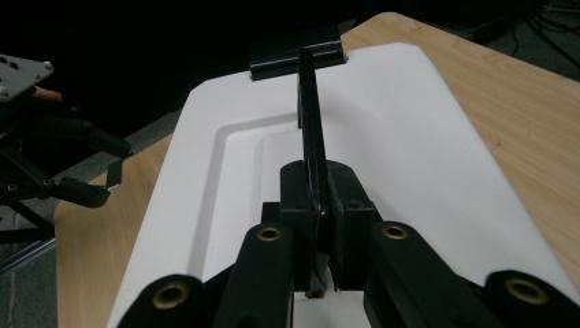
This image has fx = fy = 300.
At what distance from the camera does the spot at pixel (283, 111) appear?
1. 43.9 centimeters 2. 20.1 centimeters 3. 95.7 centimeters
2.

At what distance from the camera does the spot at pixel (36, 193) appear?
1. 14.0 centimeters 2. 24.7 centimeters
2.

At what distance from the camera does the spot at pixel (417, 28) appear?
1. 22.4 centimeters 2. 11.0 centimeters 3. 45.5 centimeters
3.

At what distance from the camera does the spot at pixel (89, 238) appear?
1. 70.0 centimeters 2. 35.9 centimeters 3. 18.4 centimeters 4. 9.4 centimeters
2.

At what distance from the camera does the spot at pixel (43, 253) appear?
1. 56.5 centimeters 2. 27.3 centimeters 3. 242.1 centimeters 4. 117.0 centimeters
4.

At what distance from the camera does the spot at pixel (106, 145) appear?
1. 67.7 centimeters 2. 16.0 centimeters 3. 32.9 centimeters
3.

